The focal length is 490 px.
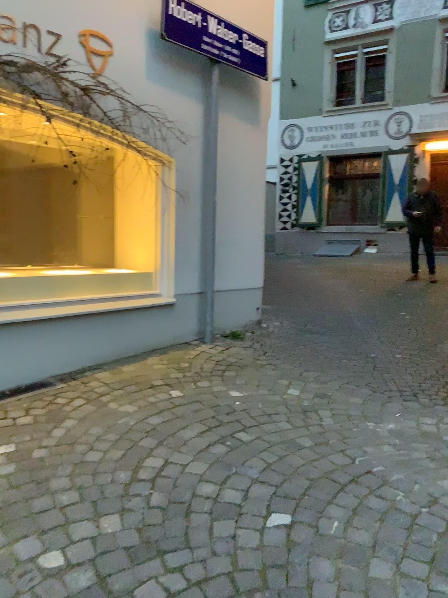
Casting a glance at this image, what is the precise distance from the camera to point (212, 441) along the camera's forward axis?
8.29ft

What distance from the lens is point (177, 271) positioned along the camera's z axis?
425cm

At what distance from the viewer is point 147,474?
2.20m

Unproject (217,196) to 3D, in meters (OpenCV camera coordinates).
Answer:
(-0.05, -0.87, 4.47)

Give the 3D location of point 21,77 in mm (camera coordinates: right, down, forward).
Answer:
(-1225, -1304, 3002)

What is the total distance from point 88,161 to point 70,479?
7.05ft

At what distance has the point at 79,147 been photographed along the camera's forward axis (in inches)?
130

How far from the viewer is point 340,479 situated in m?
2.22

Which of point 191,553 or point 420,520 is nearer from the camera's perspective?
point 191,553

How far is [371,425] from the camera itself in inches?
111

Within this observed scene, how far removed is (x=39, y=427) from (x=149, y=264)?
6.76ft

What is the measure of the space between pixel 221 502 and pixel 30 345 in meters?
1.81

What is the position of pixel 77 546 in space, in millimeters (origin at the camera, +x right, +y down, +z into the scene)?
(-518, 900, 1754)

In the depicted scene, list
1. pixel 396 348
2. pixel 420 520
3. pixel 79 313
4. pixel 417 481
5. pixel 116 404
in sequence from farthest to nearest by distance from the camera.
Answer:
pixel 396 348
pixel 79 313
pixel 116 404
pixel 417 481
pixel 420 520

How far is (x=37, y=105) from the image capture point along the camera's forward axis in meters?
3.09

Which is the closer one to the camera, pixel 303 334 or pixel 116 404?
pixel 116 404

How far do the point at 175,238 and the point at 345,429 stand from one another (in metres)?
2.18

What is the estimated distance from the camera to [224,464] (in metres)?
2.31

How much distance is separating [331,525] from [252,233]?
343 cm

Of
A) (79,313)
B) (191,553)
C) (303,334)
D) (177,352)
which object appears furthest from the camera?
(303,334)

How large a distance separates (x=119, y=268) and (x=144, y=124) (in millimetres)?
1310

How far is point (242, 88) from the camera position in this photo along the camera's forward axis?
4668 millimetres

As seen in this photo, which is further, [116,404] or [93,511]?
[116,404]
